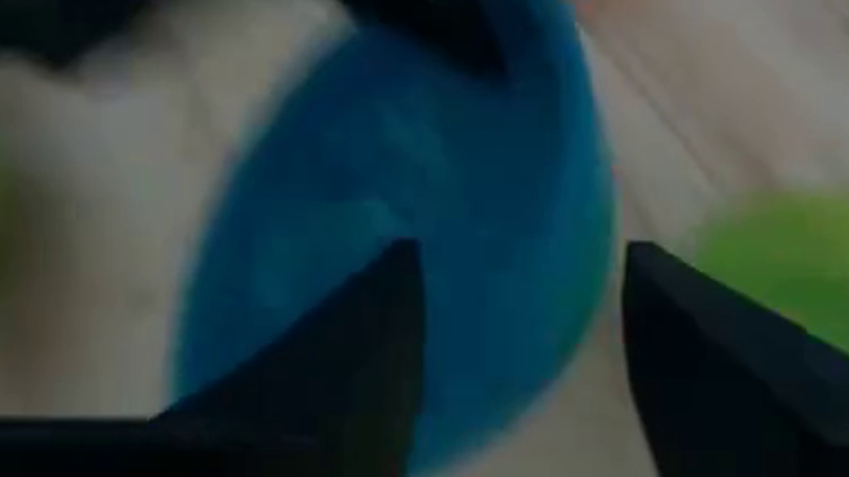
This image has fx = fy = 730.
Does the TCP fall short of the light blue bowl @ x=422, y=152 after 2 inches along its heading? yes
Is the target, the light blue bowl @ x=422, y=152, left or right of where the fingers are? left
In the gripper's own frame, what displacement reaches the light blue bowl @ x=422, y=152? 0.8 inches to the left, then 1.0 inches down, then 4.3 inches forward
